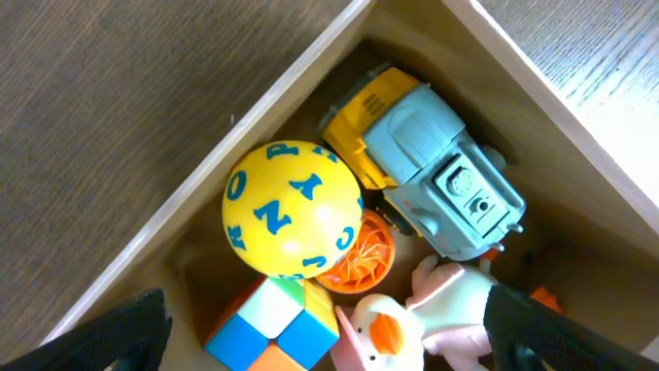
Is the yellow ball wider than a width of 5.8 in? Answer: no
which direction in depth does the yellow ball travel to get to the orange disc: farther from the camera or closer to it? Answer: farther
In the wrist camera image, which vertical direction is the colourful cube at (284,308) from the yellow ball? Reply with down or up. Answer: down
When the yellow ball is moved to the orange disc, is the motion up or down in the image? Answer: down
